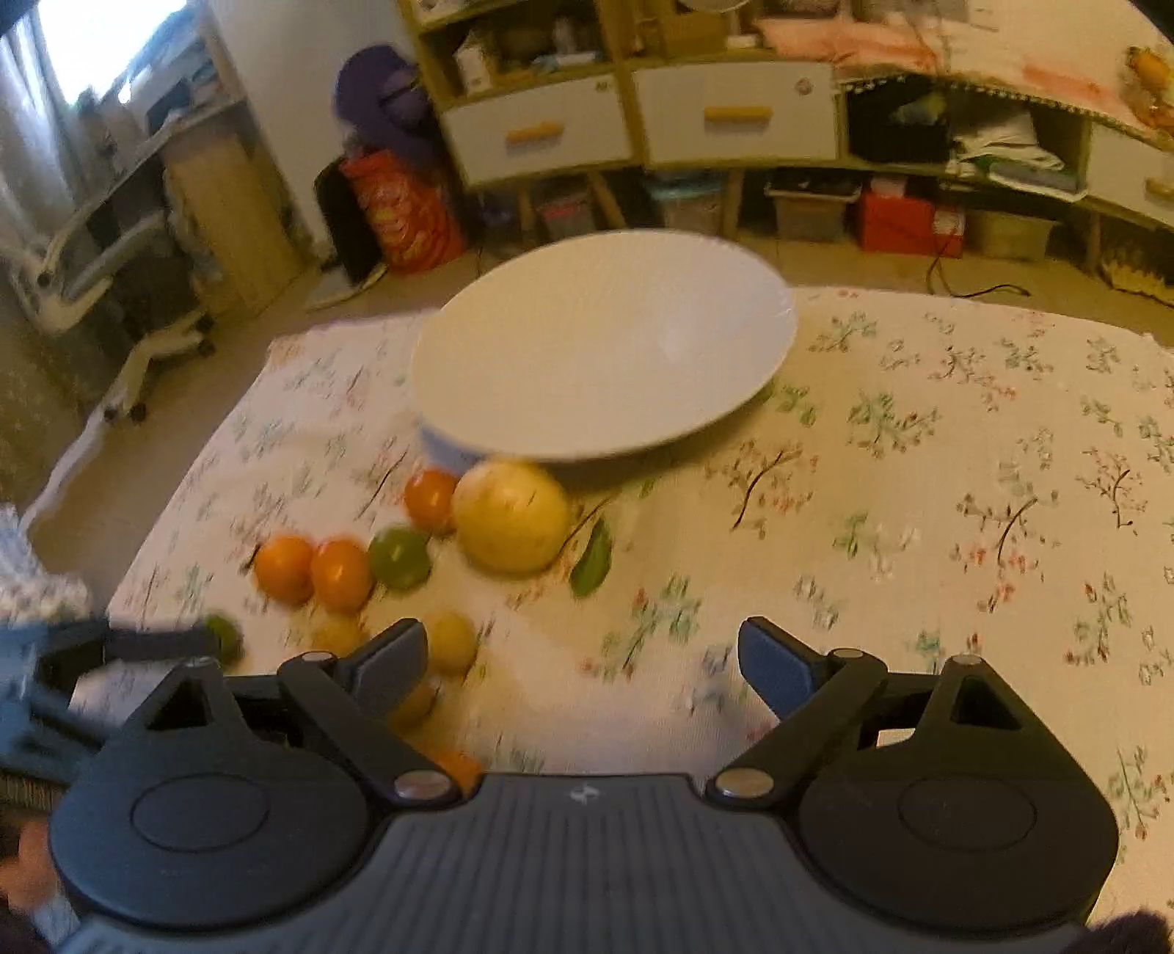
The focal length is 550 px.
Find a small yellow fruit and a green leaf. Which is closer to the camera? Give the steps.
Small yellow fruit: pixel (452, 642), depth ≈ 20.3 cm
Green leaf: pixel (592, 558), depth ≈ 23.1 cm
Comparison: 20.3 < 23.1
Closer to the camera: small yellow fruit
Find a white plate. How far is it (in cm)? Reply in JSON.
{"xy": [601, 368], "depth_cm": 30.9}
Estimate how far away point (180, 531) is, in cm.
31.5
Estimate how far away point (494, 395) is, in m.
0.288
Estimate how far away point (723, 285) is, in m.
0.295
